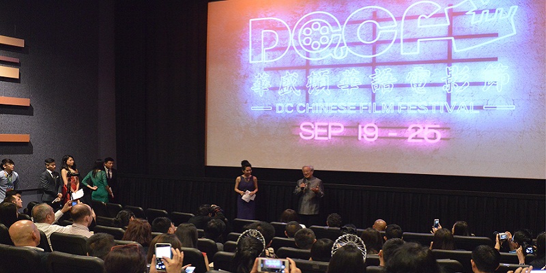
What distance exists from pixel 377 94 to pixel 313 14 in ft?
5.85

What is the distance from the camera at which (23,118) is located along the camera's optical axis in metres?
10.5

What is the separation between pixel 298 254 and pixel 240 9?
6.46 metres

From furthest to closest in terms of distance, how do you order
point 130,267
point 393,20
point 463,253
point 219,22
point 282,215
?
point 219,22 → point 393,20 → point 282,215 → point 463,253 → point 130,267

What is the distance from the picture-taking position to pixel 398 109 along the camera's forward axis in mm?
8625

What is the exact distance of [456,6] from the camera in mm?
8234

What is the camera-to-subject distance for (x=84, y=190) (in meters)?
10.4

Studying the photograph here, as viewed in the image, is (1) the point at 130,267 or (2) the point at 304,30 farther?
(2) the point at 304,30

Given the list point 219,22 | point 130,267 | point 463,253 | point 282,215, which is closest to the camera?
point 130,267

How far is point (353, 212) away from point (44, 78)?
6350mm

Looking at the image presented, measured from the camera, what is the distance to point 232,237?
19.0 feet

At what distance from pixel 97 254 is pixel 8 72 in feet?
23.7

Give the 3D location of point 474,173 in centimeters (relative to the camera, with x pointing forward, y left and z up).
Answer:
(821, -292, -54)

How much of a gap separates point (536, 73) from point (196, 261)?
5760 millimetres

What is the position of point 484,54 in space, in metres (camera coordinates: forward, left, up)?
(8.04, -2.99, 1.16)

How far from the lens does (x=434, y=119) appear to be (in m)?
8.39

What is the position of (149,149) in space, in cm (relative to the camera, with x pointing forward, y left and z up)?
(1132, 246, -25)

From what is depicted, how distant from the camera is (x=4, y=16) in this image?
10141mm

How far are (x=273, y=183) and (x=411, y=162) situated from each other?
2.45 meters

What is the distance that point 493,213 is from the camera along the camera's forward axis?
813 cm

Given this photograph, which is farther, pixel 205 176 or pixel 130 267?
pixel 205 176

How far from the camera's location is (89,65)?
1177cm

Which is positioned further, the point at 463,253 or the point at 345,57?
the point at 345,57
